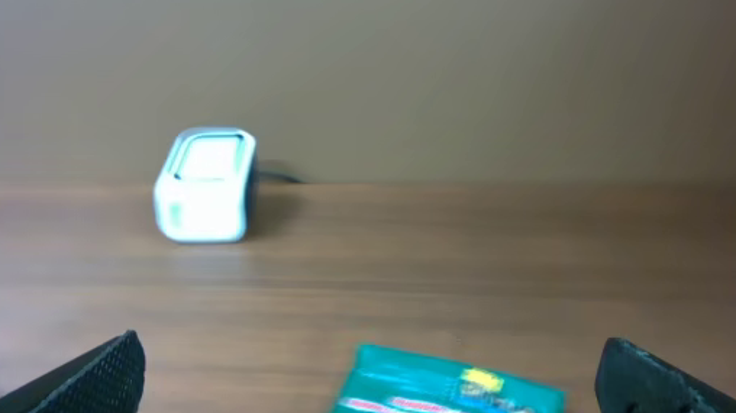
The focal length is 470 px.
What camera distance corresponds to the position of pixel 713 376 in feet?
1.105

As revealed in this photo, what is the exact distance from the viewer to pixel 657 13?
1.761 feet

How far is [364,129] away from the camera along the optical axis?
1.997ft

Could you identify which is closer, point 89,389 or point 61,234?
point 89,389

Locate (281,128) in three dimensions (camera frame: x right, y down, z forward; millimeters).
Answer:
(-112, -103, 611)

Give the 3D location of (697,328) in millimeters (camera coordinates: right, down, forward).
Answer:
(268, 99, 381)

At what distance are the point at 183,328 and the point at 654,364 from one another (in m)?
0.379

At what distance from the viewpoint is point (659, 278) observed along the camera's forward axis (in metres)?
0.439

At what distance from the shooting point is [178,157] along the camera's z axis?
1.757 ft

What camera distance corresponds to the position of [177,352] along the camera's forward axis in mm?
367

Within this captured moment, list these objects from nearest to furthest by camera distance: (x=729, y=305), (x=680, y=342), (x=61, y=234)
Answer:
(x=680, y=342) < (x=729, y=305) < (x=61, y=234)

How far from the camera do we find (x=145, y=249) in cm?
50.2

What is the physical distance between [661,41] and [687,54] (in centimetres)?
3.9

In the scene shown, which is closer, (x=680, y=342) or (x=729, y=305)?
(x=680, y=342)

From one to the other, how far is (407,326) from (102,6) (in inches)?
20.11

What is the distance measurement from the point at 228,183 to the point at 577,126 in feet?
1.439

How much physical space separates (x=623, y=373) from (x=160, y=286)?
43.4cm

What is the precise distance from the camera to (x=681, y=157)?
61.6cm

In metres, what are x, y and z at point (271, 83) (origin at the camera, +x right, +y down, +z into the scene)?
(-0.121, -0.155, 0.585)

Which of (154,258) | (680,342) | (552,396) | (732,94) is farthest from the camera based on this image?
(732,94)

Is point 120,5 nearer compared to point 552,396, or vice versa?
point 552,396

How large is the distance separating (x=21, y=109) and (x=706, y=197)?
892mm

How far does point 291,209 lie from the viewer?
1.898 feet
